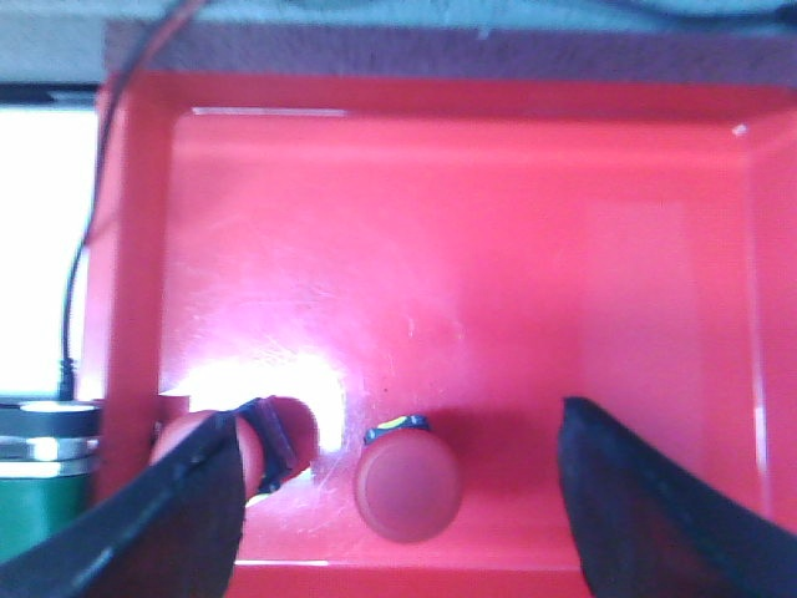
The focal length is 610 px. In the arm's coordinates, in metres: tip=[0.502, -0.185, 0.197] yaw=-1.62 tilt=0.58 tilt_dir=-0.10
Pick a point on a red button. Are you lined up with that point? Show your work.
Red button: at (409, 485)
Spot straight below the gripper: (399, 437)
Offset right in the image ≈ 0.003 m
Offset up in the image ≈ -0.016 m
Image right, in the arm's axes = (cos(yaw), sin(yaw)) = (cos(-1.62), sin(-1.62)) = (-0.049, -0.999)
Image up, in the arm's axes = (-sin(yaw), cos(yaw)) = (0.999, -0.049)
Move = offset right * image right + offset up * image up = 0.003 * (-0.049, -0.999) + (-0.016) * (0.999, -0.049) = (-0.016, -0.002) m
Goal = tip + move = (0.502, -0.185) + (-0.016, -0.002) = (0.486, -0.187) m
Distance to move = sqrt((-0.016)^2 + (-0.002)^2) = 0.016 m
Lined up (within 0.02 m)? 0.016 < 0.02, so yes
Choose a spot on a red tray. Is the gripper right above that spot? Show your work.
Red tray: at (498, 249)
Spot straight below the gripper: (399, 437)
Offset right in the image ≈ 0.052 m
Offset up in the image ≈ 0.087 m
Image right, in the arm's axes = (cos(yaw), sin(yaw)) = (cos(-1.62), sin(-1.62)) = (-0.049, -0.999)
Image up, in the arm's axes = (-sin(yaw), cos(yaw)) = (0.999, -0.049)
Move = offset right * image right + offset up * image up = 0.052 * (-0.049, -0.999) + 0.087 * (0.999, -0.049) = (0.084, -0.056) m
Goal = tip + move = (0.502, -0.185) + (0.084, -0.056) = (0.586, -0.241) m
Distance to move = sqrt(0.084^2 + (-0.056)^2) = 0.101 m
Lined up (within 0.02 m)? 0.101 >= 0.02, so no
